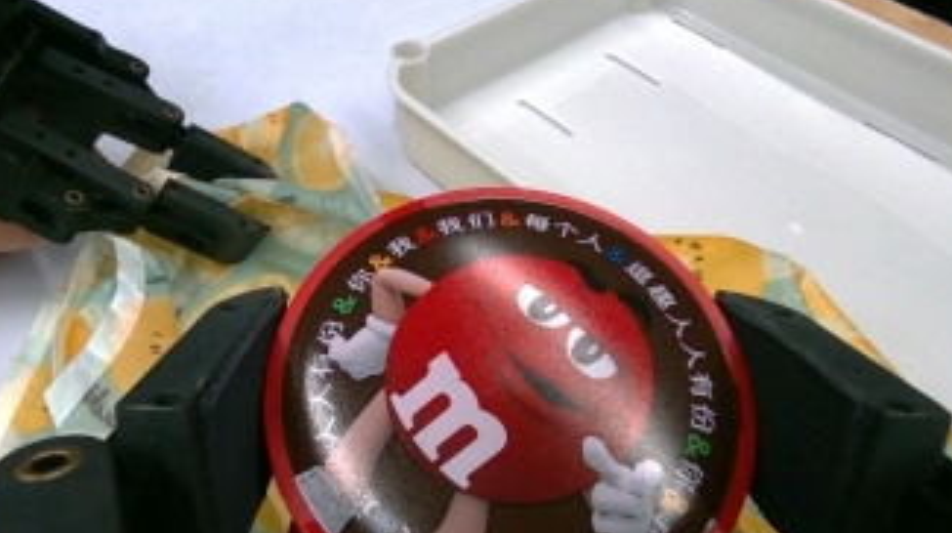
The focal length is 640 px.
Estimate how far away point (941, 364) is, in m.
0.22
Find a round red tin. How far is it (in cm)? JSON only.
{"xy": [511, 420], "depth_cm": 8.3}
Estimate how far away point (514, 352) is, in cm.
8.7
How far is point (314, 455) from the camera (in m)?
0.08
